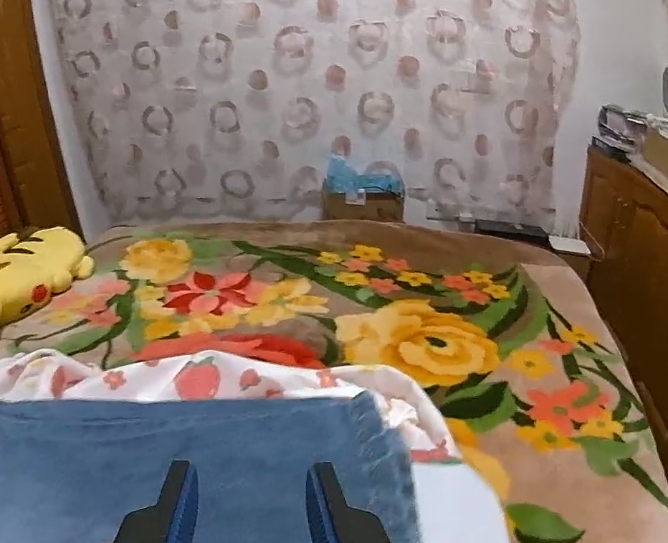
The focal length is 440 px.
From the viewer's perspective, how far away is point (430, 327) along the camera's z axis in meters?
0.876

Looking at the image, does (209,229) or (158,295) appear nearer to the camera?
(158,295)

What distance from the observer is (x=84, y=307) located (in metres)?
0.911

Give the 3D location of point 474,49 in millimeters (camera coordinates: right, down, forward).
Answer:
(567, -878, 1567)

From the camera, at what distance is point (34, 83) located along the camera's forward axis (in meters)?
1.681

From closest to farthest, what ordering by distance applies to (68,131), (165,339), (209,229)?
(165,339) < (209,229) < (68,131)

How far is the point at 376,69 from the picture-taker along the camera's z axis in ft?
5.512

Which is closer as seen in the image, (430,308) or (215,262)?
(430,308)

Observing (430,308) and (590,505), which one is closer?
(590,505)

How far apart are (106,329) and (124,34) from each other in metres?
1.484

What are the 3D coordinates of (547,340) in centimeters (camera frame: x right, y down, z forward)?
(43.7, 11.6, 85.0)

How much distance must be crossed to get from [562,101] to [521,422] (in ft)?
4.838

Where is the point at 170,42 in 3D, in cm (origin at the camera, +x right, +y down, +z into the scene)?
(-61.5, -99.9, 166.8)

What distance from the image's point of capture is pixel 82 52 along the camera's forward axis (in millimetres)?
1682

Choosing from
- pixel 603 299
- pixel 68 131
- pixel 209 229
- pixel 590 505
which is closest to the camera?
pixel 590 505

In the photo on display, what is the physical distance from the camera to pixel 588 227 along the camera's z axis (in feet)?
5.673

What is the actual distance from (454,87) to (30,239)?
5.081 feet

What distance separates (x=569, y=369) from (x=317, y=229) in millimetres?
746

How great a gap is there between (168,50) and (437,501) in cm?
194.5

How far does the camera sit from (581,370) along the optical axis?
76.7 centimetres

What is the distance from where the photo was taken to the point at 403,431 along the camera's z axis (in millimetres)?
533

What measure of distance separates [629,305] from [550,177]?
23.44 inches

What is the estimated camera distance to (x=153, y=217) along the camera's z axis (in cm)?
204.5
